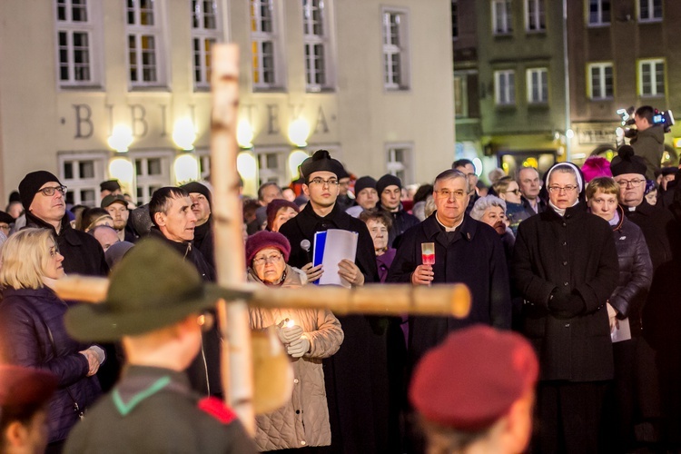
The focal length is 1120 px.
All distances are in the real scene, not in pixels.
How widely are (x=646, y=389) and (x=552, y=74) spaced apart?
119 feet

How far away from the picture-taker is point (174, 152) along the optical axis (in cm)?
2338

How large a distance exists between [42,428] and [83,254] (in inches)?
179

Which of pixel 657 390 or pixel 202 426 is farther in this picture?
pixel 657 390

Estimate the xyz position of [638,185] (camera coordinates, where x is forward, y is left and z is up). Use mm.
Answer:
(9609, -2551, 353)

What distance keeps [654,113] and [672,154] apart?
19072mm

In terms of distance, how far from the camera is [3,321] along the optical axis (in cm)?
596

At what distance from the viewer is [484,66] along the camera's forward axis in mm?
45375

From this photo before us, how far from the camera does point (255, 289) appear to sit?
9.71 feet

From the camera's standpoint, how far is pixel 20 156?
68.0ft

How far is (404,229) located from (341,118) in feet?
49.8

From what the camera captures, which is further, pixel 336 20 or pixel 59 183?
pixel 336 20

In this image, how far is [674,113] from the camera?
42.2 m

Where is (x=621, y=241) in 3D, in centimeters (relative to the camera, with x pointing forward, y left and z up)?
(866, -217, -12)

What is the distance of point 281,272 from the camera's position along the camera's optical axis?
709 cm

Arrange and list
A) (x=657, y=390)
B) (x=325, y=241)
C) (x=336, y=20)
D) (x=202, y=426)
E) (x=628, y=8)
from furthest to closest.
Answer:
(x=628, y=8) → (x=336, y=20) → (x=657, y=390) → (x=325, y=241) → (x=202, y=426)

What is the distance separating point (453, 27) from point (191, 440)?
1759 inches

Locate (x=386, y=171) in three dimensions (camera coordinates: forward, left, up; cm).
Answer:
(2778, -113, 138)

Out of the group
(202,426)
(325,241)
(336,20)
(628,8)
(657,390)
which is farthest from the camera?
(628,8)

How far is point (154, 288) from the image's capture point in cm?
289

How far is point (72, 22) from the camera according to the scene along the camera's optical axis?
71.2ft

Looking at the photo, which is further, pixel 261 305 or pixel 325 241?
pixel 325 241

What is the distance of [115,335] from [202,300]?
0.24 meters
